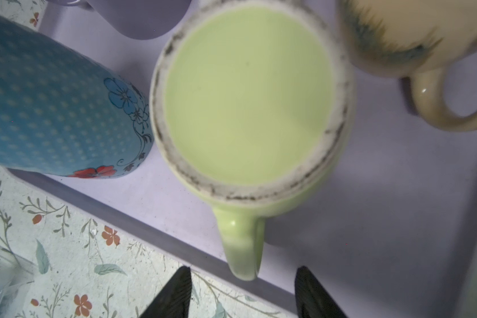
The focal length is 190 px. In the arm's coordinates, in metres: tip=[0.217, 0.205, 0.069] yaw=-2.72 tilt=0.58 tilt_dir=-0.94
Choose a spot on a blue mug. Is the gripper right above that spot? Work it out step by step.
Blue mug: pixel (54, 98)
Where the gripper would land: (251, 242)
Offset right in the picture ≈ -0.091 m
Offset up in the picture ≈ 0.083 m
Picture right, in the arm's axes = (cos(yaw), sin(yaw)) = (cos(-2.72), sin(-2.72)) = (-0.912, -0.409)
Picture up, in the arm's axes = (-sin(yaw), cos(yaw)) = (0.409, -0.912)
Move = offset right × picture right + offset up × picture up = -0.091 × (-0.912, -0.409) + 0.083 × (0.409, -0.912) = (0.117, -0.038) m
New position = tip + move = (0.217, 0.205) + (0.117, -0.038) = (0.334, 0.167) m
Distance to move = √(0.117² + (-0.038)²) = 0.123 m
Lined up (within 0.02 m)? 0.123 ≥ 0.02, so no
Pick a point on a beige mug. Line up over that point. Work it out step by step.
Beige mug: pixel (424, 44)
Where the gripper would land: (251, 242)
Offset right in the picture ≈ 0.095 m
Offset up in the picture ≈ 0.110 m
Picture right, in the arm's axes = (cos(yaw), sin(yaw)) = (cos(-2.72), sin(-2.72)) = (-0.912, -0.409)
Picture up, in the arm's axes = (-sin(yaw), cos(yaw)) = (0.409, -0.912)
Move = offset right × picture right + offset up × picture up = 0.095 × (-0.912, -0.409) + 0.110 × (0.409, -0.912) = (-0.042, -0.139) m
New position = tip + move = (0.217, 0.205) + (-0.042, -0.139) = (0.175, 0.066) m
Distance to move = √((-0.042)² + (-0.139)²) = 0.145 m
Lined up already (within 0.02 m)? 0.145 ≥ 0.02, so no
